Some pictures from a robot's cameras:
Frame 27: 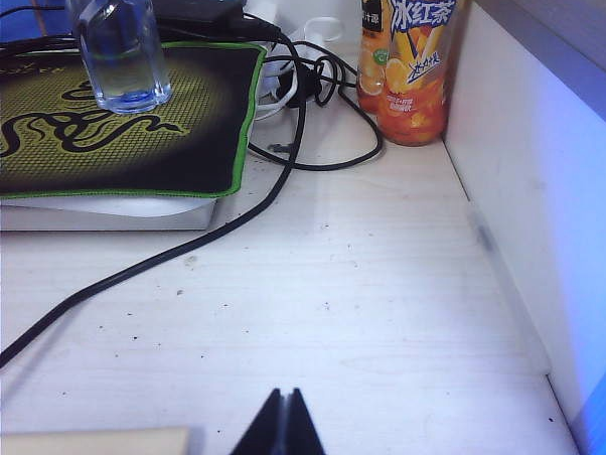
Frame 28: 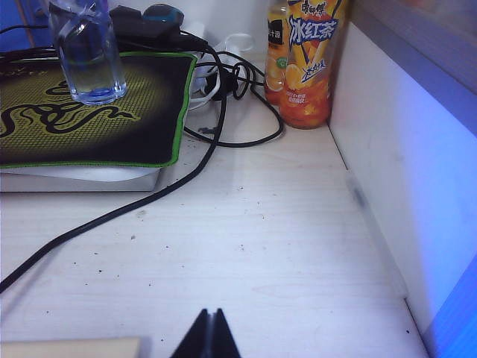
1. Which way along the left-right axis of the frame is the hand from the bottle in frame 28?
right
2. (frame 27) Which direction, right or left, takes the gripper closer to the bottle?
left
